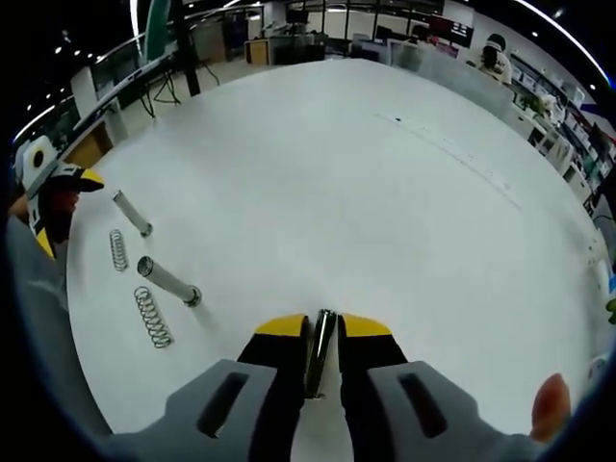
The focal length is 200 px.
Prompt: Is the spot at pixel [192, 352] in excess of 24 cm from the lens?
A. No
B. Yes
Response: A. No

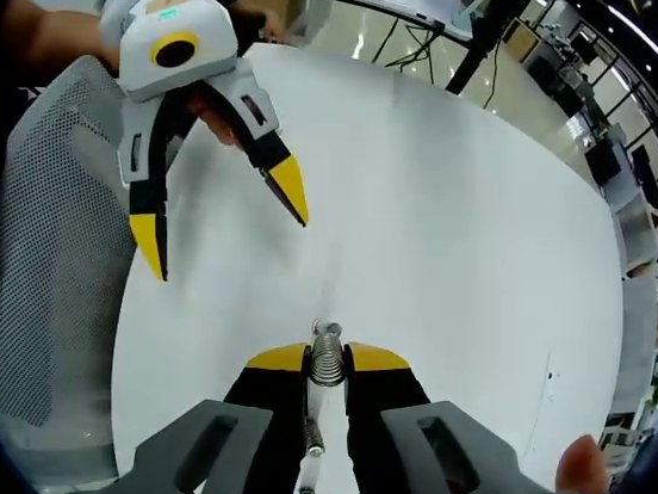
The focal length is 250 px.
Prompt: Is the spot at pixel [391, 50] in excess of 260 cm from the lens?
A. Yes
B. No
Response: B. No

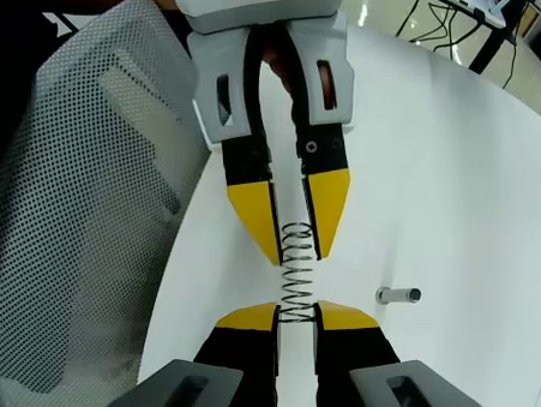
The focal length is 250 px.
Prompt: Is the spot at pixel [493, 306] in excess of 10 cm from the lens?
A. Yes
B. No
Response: A. Yes

